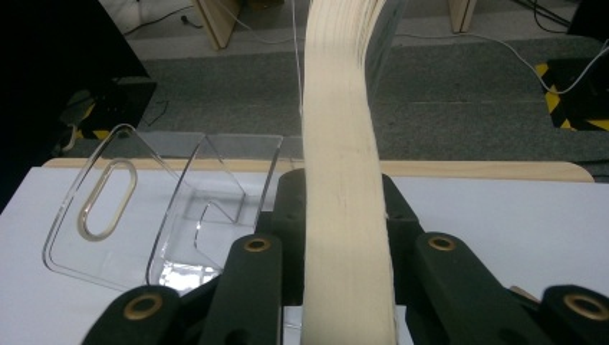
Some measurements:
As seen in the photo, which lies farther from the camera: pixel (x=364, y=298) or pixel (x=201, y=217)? Pixel (x=201, y=217)
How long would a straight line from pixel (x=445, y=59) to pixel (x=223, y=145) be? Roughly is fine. 1.34 meters
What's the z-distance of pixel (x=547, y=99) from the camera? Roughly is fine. 1.15 meters
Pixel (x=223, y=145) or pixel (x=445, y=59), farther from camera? Pixel (x=445, y=59)
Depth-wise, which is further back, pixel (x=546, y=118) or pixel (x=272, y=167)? Pixel (x=546, y=118)
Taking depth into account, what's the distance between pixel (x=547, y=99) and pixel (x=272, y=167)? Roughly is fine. 1.31 meters
